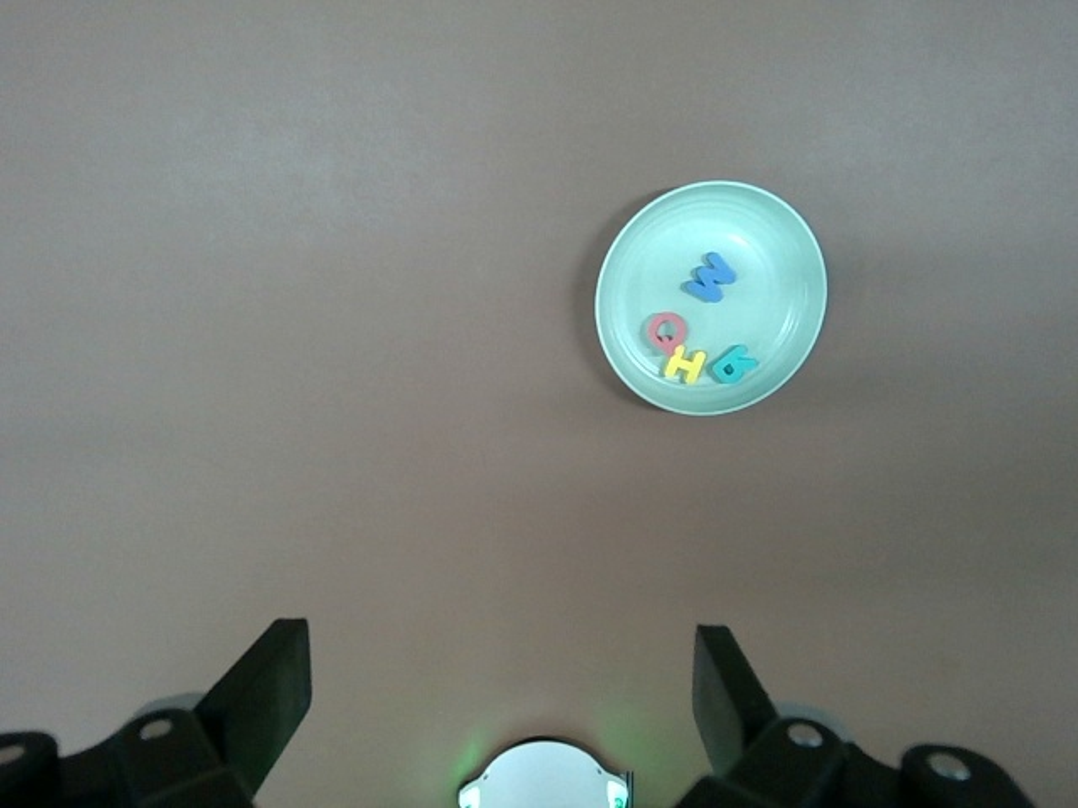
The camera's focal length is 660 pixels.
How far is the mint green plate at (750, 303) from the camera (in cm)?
54.7
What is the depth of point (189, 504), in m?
0.616
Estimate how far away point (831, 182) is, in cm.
55.4
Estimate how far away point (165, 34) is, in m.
0.501
